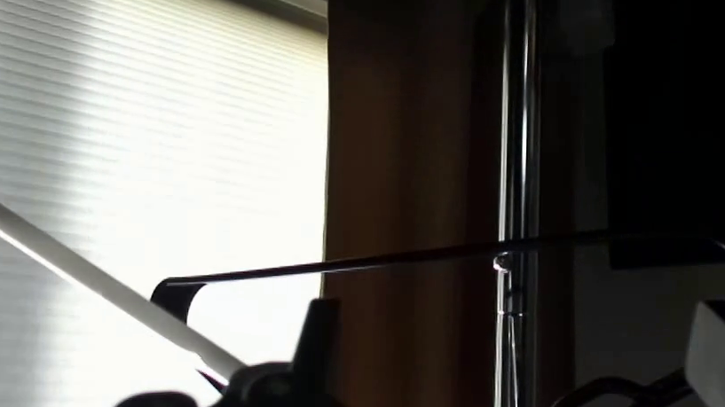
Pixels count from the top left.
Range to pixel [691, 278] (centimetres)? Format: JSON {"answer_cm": 135}
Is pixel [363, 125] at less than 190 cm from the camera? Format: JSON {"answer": true}
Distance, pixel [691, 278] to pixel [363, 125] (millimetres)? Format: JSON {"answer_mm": 773}
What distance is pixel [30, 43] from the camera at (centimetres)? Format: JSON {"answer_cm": 105}
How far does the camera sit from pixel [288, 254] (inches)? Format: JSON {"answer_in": 46}
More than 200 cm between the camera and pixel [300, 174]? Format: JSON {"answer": false}
